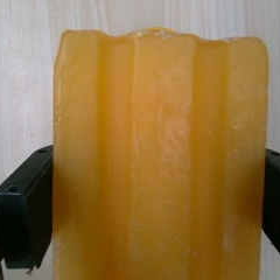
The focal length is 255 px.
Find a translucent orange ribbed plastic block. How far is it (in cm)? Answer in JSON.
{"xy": [159, 158], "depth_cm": 7.5}
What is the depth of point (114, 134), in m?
0.07
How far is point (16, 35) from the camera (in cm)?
16.4
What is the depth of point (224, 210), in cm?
7.3
